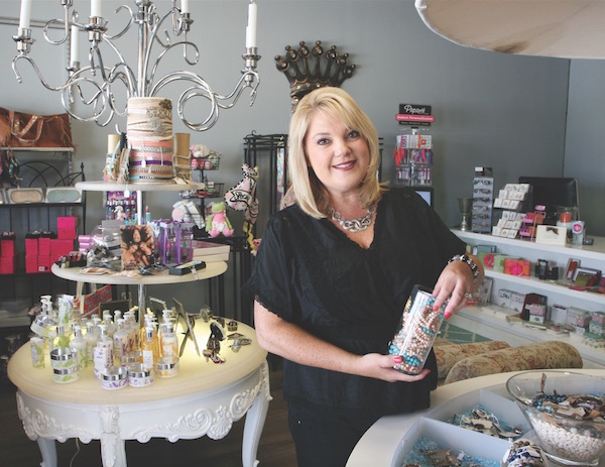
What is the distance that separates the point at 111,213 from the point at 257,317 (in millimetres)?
2725

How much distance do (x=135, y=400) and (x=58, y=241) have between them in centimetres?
216

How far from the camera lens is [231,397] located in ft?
7.31

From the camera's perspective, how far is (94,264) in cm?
229

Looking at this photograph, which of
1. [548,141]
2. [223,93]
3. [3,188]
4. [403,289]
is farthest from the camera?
[548,141]

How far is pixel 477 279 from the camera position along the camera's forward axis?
1410mm

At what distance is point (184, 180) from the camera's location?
2404 millimetres

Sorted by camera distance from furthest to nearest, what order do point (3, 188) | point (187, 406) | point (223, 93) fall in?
1. point (223, 93)
2. point (3, 188)
3. point (187, 406)

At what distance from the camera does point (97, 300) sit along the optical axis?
267 cm

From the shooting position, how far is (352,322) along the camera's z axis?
1.38 metres

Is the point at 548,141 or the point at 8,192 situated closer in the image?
the point at 8,192

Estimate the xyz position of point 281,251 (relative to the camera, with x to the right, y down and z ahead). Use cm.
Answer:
(-5, 5, 140)

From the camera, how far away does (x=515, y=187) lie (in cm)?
507

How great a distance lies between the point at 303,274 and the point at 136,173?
3.35ft

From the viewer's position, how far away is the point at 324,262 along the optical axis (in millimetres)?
1394

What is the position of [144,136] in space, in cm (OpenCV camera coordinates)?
(-60, -37, 207)

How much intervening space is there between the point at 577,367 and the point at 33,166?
3.84 meters

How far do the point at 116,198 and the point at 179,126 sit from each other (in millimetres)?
1045

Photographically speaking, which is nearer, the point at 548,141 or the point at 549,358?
the point at 549,358

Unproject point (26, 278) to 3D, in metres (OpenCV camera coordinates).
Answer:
(-2.10, 0.35, 4.14)

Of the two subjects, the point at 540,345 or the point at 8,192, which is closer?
the point at 540,345

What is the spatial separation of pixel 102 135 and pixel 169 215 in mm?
821

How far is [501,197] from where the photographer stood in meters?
5.13
